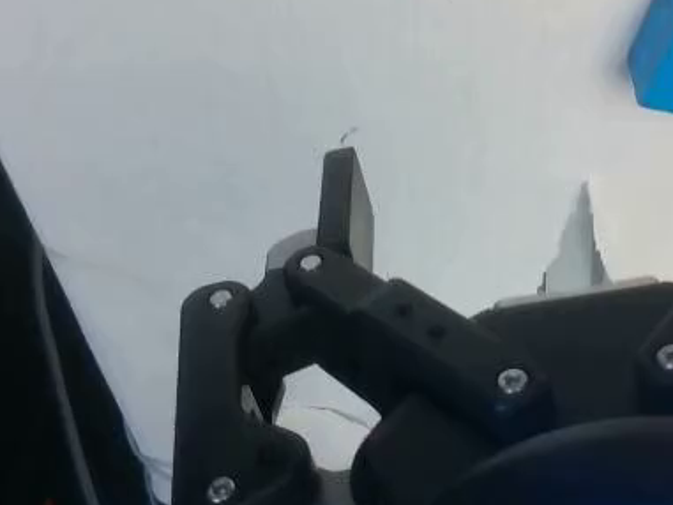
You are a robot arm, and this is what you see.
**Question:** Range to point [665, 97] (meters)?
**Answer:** I'd say 0.566 m.

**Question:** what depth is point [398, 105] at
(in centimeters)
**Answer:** About 64.5 cm from the camera.

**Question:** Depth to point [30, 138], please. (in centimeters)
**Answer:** 68.6 cm from the camera.

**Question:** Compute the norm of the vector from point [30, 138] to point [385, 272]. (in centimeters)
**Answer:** That's roughly 24.7 cm.

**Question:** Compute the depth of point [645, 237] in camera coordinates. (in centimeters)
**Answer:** Around 70.8 cm.

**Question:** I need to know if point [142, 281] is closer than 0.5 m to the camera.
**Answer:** No

